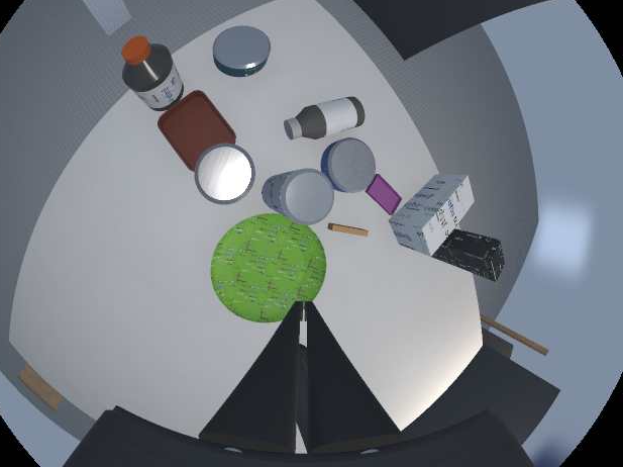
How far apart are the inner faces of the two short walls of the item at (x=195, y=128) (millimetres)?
96 millimetres

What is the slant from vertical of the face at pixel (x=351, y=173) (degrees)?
90 deg

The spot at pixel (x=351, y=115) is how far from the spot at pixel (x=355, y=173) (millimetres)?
86 millimetres

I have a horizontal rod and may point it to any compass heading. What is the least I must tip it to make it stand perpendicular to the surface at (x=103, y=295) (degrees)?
90 deg

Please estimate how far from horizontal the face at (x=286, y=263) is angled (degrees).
0 deg

